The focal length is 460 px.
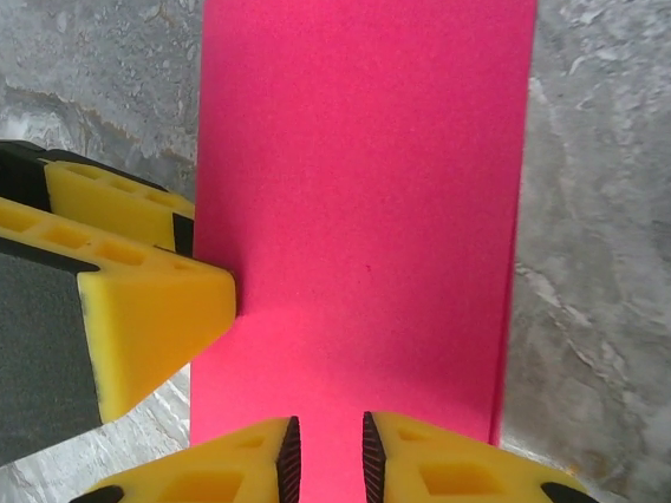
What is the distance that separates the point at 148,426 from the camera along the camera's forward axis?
0.643 ft

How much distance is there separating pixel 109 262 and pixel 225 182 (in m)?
0.040

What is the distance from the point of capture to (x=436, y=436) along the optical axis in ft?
0.255

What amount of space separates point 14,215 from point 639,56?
0.128 meters

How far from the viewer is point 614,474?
0.088m

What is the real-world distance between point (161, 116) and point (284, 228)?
92 millimetres

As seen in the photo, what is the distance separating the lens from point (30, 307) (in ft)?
0.284

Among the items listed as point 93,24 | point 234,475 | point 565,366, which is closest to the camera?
point 234,475

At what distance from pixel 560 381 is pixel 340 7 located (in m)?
0.096

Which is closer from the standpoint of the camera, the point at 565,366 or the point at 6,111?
the point at 565,366

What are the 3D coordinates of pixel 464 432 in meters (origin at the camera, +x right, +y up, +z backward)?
(0.029, -0.041, -0.104)

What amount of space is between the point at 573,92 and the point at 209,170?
0.090 metres

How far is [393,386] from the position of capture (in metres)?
0.110

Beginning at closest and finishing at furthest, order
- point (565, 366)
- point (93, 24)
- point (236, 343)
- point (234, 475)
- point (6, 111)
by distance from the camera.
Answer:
point (234, 475)
point (565, 366)
point (236, 343)
point (93, 24)
point (6, 111)

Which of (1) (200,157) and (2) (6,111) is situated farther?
(2) (6,111)

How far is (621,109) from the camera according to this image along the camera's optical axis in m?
0.085

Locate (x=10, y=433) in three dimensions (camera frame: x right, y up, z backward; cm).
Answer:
(-6.8, -3.8, -9.4)

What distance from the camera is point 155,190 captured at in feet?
0.506

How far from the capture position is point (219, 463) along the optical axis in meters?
0.070

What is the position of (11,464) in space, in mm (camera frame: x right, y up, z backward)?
(-231, -152, -318)

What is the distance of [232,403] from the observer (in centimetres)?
13.1

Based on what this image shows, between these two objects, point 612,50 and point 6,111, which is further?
point 6,111

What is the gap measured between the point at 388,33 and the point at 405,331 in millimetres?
68
